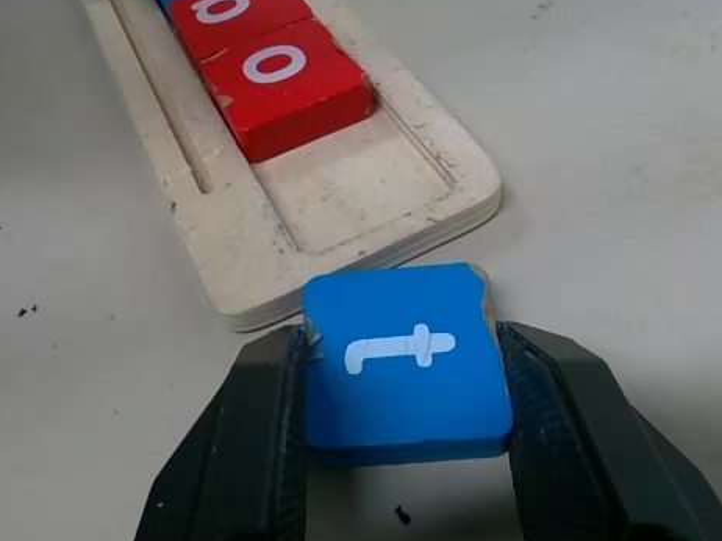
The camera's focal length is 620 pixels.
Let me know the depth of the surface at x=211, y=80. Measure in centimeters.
13.8 cm.
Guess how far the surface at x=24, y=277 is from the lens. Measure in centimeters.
12.3 cm.
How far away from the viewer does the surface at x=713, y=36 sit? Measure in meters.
0.139 m.
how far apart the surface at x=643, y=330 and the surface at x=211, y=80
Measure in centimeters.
10.1 cm.
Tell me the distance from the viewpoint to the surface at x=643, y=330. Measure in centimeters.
10.1 cm.
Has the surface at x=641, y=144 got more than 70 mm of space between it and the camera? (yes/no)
Yes.
